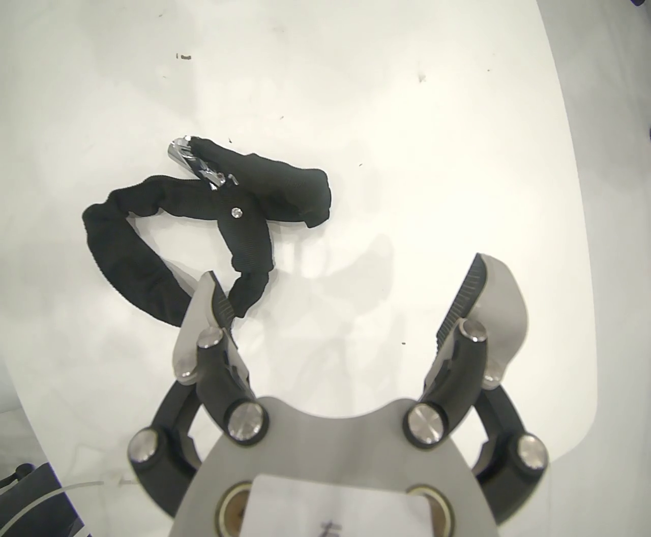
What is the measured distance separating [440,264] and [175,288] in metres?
0.226

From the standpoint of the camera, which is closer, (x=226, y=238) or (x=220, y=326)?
(x=220, y=326)

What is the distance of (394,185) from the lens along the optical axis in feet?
0.726

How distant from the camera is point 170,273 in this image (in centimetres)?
17.6

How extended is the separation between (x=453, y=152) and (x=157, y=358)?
0.317m

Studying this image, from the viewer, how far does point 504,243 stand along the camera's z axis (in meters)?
0.246

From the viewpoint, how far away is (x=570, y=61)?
0.250 meters

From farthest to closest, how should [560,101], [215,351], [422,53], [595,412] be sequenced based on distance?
[595,412] > [560,101] > [422,53] > [215,351]

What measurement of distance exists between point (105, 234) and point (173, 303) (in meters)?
0.066

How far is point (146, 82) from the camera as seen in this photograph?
0.174m

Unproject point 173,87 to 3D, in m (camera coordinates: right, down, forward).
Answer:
(-0.130, -0.133, 0.179)

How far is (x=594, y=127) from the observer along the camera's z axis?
0.859 feet

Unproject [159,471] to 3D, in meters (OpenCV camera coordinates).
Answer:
(-0.046, 0.055, 0.056)

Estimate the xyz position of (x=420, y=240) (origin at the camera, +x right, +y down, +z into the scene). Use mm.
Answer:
(79, -15, 229)

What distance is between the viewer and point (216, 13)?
0.595 ft

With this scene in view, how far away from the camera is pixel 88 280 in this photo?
0.172 m

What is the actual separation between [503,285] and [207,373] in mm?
104

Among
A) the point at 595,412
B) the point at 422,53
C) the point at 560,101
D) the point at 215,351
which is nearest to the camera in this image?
the point at 215,351

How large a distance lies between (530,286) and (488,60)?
0.233 metres

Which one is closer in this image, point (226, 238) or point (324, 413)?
point (226, 238)

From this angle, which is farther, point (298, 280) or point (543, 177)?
point (543, 177)

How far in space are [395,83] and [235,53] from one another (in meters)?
0.139

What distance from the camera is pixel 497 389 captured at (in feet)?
0.259
